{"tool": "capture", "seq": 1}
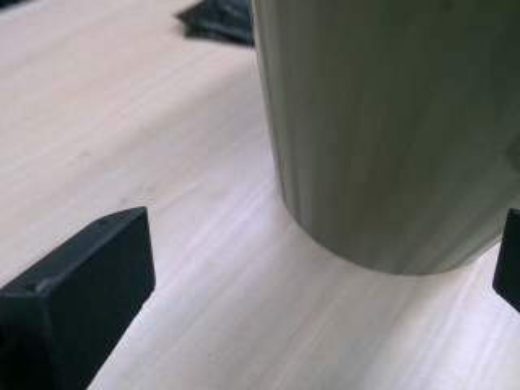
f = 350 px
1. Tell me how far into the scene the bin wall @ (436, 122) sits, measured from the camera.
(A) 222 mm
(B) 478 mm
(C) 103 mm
C
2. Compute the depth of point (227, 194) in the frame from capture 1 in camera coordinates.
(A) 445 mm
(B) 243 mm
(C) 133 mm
B
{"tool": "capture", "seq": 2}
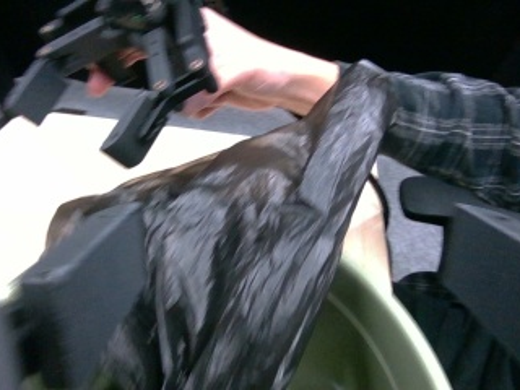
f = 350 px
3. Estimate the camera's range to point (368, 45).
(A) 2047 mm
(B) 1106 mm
B
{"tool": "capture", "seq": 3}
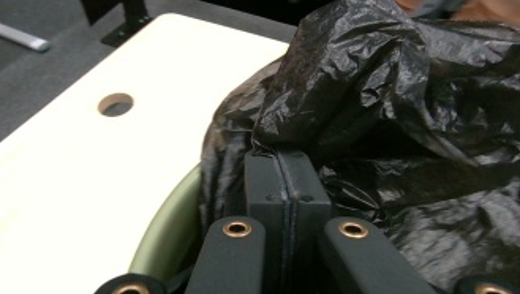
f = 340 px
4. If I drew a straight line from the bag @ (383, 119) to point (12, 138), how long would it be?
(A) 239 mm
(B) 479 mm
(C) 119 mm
B
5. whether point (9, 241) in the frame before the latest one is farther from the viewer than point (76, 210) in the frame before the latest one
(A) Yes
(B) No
A
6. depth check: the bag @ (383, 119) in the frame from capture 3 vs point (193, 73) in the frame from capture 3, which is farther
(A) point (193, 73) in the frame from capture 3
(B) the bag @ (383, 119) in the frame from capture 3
A
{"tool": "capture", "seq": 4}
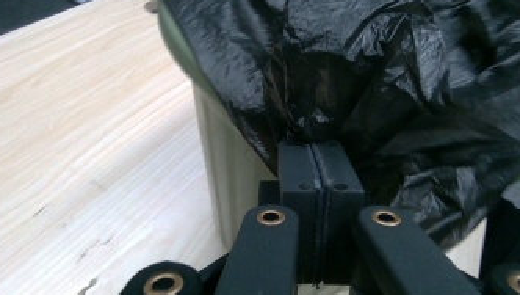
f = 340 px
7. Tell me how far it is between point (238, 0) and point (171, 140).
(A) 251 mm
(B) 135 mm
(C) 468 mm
A
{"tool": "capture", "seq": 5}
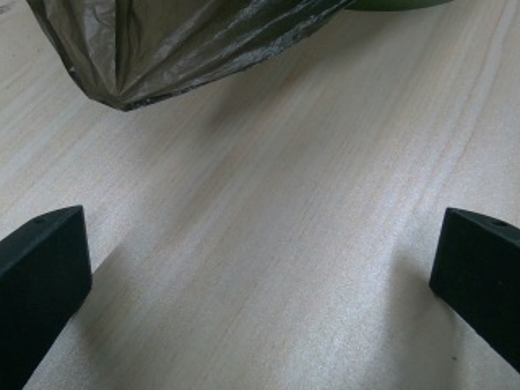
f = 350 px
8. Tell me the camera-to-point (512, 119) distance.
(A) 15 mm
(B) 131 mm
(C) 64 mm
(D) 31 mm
B
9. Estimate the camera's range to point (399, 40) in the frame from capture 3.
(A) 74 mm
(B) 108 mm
B
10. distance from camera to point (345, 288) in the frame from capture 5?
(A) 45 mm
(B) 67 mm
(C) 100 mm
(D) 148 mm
C
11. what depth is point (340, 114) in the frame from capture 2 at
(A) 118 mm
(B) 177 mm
B
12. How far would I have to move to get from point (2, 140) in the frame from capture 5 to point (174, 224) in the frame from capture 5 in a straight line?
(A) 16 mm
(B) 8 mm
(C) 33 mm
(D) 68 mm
D
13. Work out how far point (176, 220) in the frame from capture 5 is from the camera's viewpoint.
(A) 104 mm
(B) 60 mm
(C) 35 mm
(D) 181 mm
A
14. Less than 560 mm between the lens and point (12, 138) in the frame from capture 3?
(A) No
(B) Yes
B
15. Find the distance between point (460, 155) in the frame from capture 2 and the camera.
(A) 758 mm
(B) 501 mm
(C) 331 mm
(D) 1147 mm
C
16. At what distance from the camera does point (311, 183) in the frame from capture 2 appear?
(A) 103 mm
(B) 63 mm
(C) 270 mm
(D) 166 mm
D
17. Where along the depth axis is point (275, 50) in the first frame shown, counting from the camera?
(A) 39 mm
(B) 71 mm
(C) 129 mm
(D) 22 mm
C
